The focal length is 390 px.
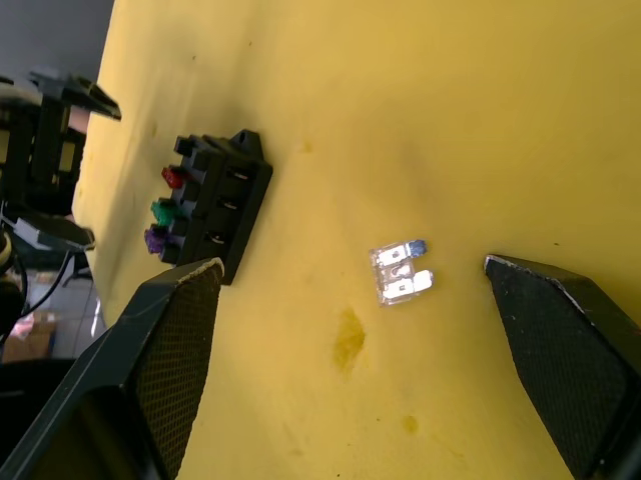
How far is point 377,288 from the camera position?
13.0 cm

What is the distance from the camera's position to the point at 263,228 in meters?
0.19

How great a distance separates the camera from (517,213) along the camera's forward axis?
0.10 meters

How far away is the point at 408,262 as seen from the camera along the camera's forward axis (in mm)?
120

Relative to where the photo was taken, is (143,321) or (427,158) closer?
(143,321)

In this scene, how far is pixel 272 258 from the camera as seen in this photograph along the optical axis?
0.589 ft

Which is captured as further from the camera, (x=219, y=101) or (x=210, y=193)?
(x=219, y=101)

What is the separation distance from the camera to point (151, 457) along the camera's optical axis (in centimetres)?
6.3

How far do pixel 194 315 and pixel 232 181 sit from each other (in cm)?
11.3

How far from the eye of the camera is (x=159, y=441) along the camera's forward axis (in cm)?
6.4

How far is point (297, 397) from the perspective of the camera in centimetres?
15.4

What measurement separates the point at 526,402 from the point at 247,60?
20.0 centimetres

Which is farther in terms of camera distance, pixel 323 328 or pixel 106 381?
pixel 323 328

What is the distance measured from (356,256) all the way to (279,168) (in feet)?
0.22

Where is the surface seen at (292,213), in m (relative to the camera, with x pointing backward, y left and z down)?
(-0.171, 0.012, -0.011)

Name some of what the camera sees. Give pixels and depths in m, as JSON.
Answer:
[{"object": "pale grey translucent fuse", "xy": [402, 275], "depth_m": 0.121}]

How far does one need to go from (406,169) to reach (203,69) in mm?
185

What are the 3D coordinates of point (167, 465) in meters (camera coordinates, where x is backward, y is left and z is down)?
(-0.066, 0.026, 0.038)
